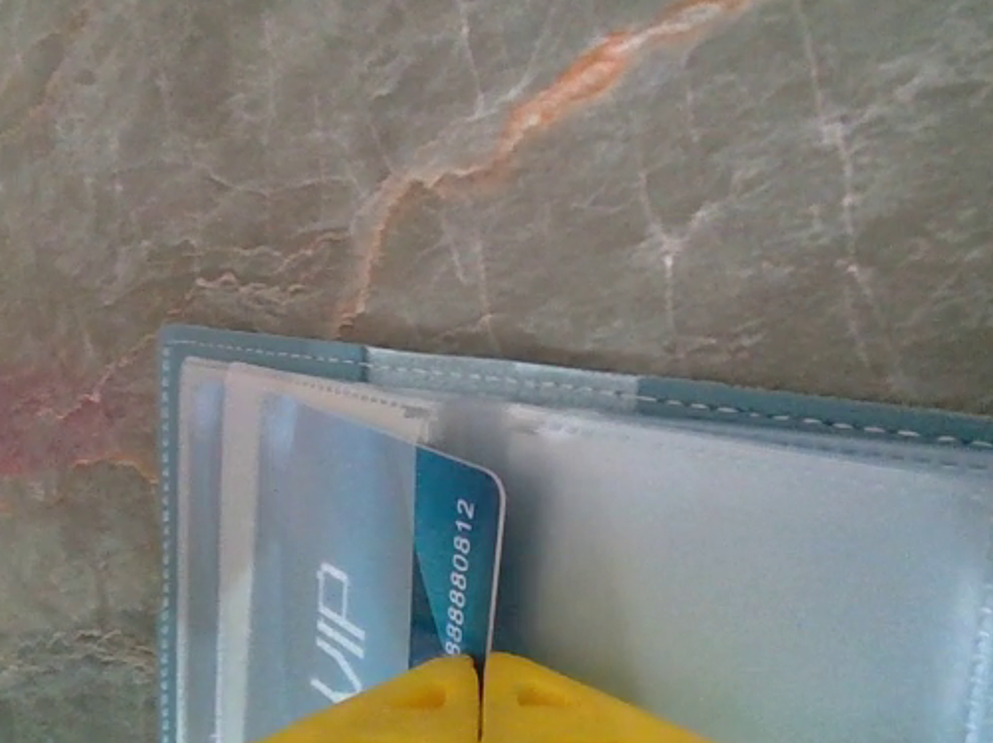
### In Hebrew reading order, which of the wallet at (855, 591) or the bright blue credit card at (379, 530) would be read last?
the bright blue credit card

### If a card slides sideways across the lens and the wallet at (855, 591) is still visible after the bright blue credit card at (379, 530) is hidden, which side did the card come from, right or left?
left

